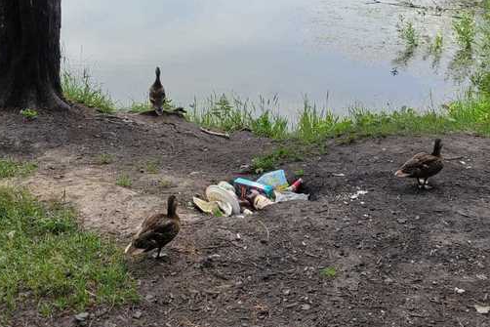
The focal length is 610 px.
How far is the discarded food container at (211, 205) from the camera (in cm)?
493.0
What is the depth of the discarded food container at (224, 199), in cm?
505.5
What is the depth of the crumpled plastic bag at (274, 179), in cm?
555.1
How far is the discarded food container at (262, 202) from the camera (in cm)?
510.0
